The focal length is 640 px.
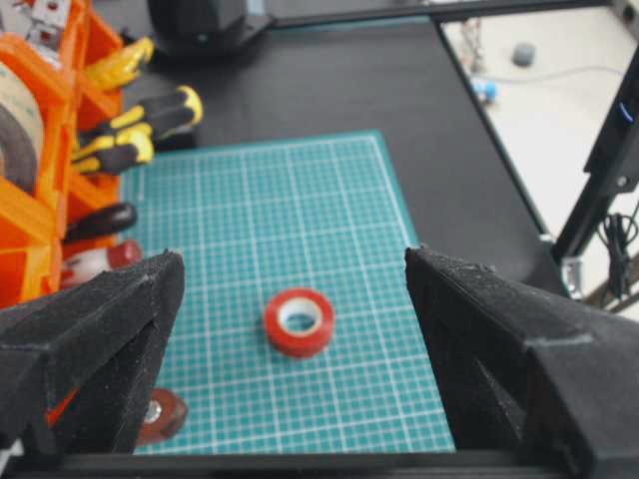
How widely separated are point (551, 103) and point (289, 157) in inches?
62.77

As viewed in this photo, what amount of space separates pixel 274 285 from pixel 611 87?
1.902 meters

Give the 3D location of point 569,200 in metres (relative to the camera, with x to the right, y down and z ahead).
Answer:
(0.729, -0.099, 1.764)

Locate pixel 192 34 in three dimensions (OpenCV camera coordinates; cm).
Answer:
(-15.0, -26.2, 82.6)

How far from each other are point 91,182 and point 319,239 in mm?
239

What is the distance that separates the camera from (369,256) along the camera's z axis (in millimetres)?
614

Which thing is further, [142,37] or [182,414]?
[142,37]

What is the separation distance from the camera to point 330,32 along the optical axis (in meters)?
0.865

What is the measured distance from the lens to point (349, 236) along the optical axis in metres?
0.632

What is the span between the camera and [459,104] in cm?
77.0

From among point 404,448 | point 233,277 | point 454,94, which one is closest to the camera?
point 404,448

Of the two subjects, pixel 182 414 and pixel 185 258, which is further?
pixel 185 258

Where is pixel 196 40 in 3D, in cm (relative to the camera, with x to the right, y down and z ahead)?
(-14.4, -25.3, 82.2)

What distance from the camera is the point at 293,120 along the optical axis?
2.455 ft

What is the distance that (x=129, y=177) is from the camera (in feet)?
2.252

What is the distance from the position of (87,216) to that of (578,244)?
1.393 ft

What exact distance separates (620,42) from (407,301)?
2112mm

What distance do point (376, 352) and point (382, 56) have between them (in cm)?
44.3

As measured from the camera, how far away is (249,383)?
527mm

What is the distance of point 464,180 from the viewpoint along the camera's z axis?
2.253 ft

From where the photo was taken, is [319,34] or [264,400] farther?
[319,34]

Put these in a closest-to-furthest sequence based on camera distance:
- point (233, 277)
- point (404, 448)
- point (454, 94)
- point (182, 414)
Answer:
point (182, 414) < point (404, 448) < point (233, 277) < point (454, 94)

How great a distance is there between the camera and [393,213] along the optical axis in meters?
0.652
